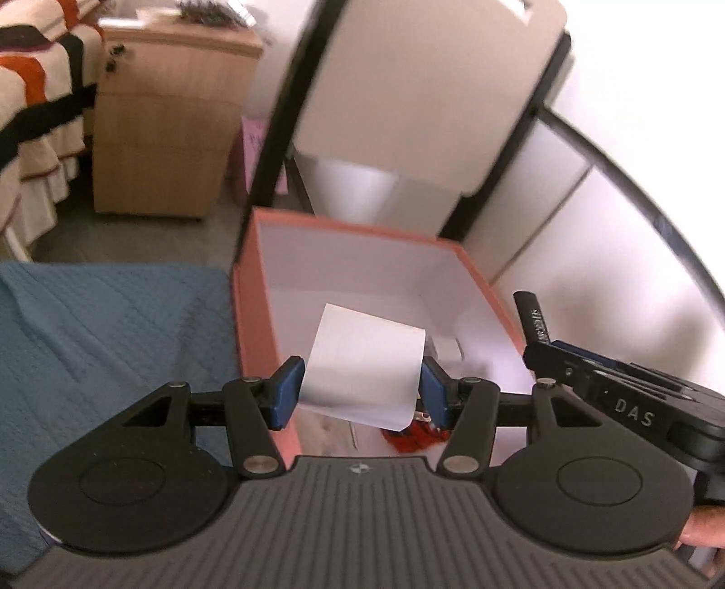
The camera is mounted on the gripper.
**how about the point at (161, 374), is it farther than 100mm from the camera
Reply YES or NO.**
YES.

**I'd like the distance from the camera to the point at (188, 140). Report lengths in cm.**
Around 76.3cm.

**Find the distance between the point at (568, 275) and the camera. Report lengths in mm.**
Close to 396mm.

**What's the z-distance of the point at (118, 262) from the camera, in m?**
Around 0.772m.

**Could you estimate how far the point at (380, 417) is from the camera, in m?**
Its depth is about 0.137m.

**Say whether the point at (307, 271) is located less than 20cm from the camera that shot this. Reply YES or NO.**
NO.

